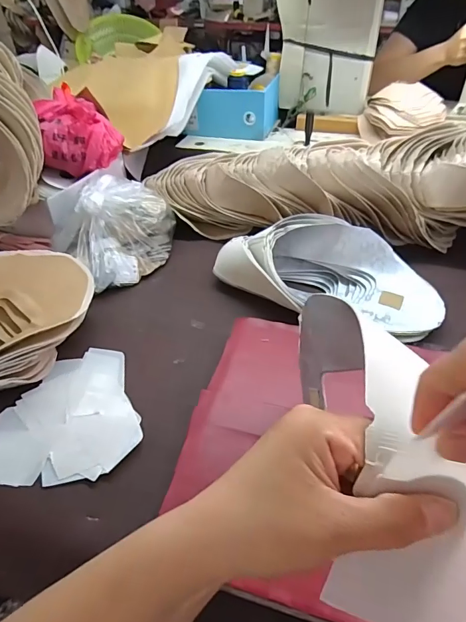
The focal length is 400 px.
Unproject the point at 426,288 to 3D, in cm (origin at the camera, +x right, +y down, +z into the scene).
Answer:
(27.6, -3.2, 56.8)

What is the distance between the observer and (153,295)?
2.002 feet

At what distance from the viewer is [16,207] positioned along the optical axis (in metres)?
0.558

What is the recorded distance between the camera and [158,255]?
0.666 meters

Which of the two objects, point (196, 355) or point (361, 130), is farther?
point (361, 130)

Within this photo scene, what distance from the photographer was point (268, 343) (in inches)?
19.13

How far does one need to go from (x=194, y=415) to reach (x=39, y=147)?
1.553 ft

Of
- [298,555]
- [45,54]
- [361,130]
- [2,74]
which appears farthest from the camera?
[45,54]

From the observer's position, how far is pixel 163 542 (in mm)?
186

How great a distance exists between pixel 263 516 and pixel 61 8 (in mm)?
1207

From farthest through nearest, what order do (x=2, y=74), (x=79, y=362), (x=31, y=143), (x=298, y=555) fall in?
(x=2, y=74) → (x=31, y=143) → (x=79, y=362) → (x=298, y=555)

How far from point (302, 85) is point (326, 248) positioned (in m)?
0.528

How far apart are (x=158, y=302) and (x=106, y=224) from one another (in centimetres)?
15.3

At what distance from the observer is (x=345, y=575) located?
0.580ft

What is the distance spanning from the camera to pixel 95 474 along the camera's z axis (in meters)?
0.394

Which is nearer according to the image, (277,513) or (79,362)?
(277,513)

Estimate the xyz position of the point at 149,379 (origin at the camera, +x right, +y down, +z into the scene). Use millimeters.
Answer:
(-103, 83, 489)

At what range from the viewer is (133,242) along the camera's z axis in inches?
25.24

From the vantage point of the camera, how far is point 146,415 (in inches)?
17.56

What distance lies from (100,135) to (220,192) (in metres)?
0.241

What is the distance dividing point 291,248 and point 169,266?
20.4cm

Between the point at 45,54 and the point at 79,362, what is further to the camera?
the point at 45,54

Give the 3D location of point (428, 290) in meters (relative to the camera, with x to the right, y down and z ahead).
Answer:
(0.278, -0.030, 0.567)
